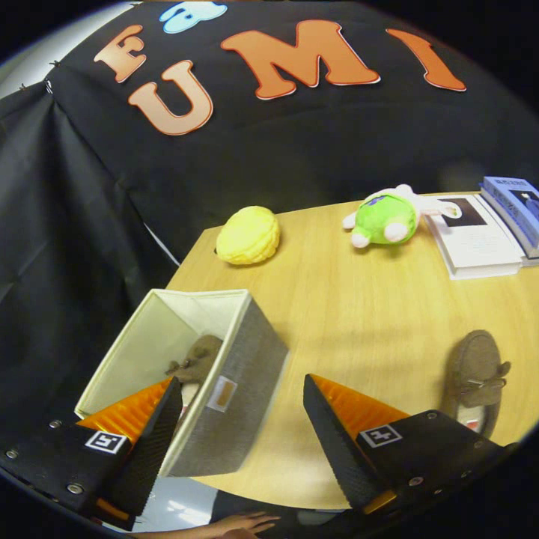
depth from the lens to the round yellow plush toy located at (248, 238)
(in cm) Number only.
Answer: 53.5
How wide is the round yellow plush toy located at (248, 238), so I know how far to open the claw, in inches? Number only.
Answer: 5.6
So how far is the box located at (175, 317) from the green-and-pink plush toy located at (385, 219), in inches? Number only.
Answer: 16.3
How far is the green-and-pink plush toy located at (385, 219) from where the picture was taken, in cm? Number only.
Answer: 36.7
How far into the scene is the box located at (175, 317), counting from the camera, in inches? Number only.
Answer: 15.9
